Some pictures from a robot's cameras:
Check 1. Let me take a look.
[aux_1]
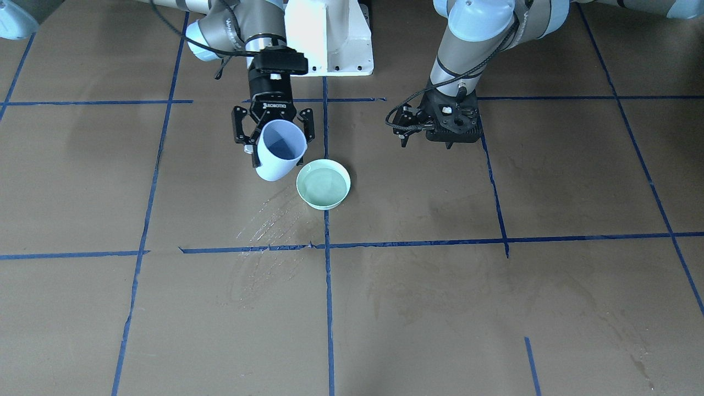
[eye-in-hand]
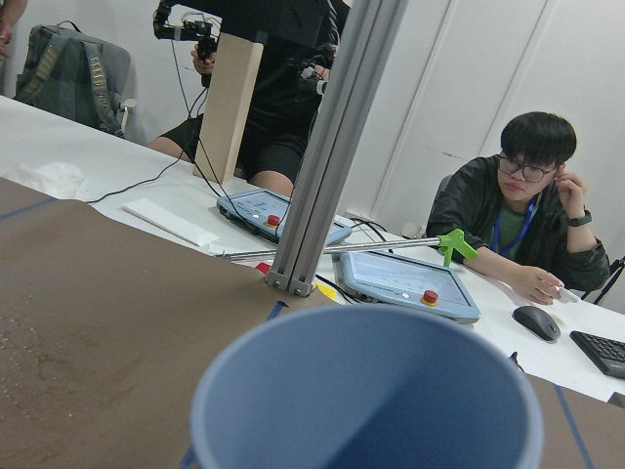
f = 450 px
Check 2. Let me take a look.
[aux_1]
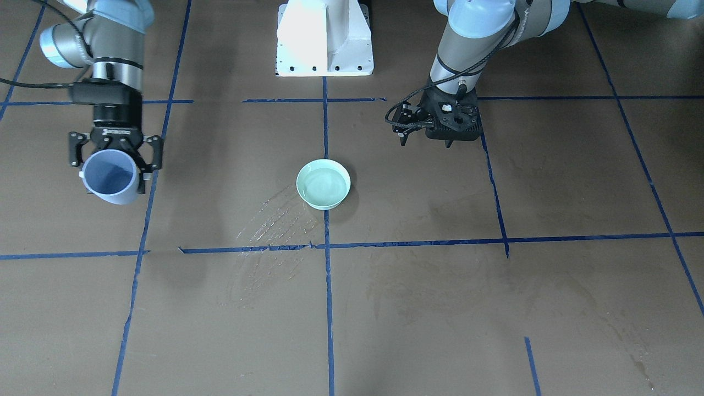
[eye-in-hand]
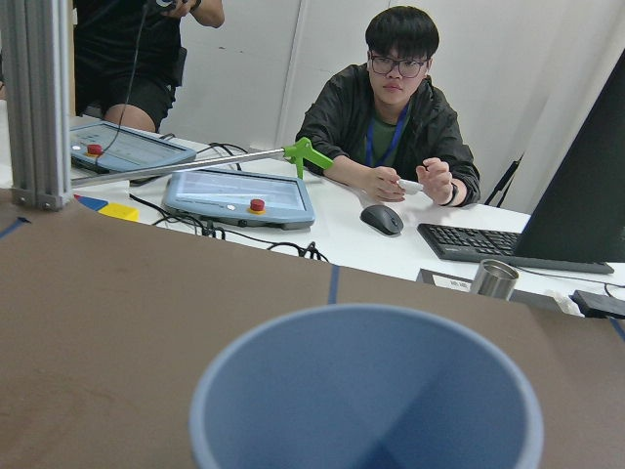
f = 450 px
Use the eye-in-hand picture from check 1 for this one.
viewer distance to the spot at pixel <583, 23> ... 211 cm
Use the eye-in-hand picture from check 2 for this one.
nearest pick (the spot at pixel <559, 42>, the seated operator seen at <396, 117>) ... the seated operator seen at <396, 117>
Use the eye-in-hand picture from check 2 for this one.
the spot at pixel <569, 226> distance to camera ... 67 cm
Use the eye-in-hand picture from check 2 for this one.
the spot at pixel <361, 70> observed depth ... 135 cm
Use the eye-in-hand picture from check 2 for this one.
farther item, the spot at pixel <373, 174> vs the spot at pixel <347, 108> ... the spot at pixel <347, 108>
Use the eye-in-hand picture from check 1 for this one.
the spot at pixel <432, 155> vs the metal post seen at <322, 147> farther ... the spot at pixel <432, 155>
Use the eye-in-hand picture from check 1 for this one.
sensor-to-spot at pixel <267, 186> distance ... 141 cm
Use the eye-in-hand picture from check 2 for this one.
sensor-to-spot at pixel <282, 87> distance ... 238 cm
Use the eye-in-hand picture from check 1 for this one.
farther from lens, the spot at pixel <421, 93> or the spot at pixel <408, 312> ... the spot at pixel <421, 93>
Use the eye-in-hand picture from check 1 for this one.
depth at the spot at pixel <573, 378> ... 87 cm
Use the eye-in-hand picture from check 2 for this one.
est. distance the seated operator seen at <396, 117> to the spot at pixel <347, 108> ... 15 cm
